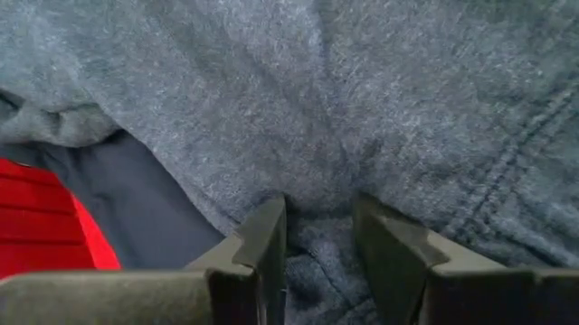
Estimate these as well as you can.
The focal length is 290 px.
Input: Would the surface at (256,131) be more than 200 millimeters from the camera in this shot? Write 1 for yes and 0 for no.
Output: 0
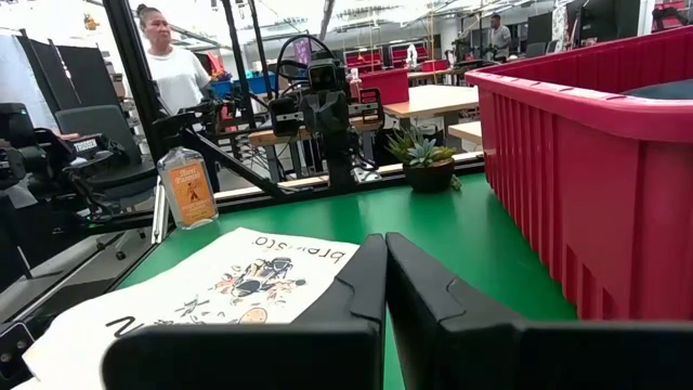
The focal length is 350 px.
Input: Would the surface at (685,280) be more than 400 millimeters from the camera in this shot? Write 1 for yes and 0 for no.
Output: 0
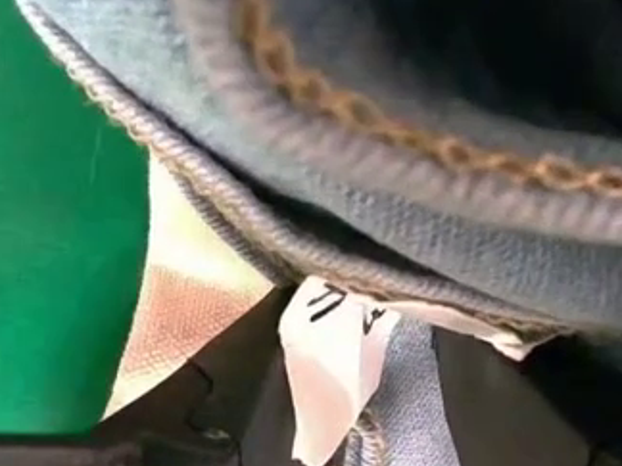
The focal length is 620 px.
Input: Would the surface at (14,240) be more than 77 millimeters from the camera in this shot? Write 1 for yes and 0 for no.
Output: 1
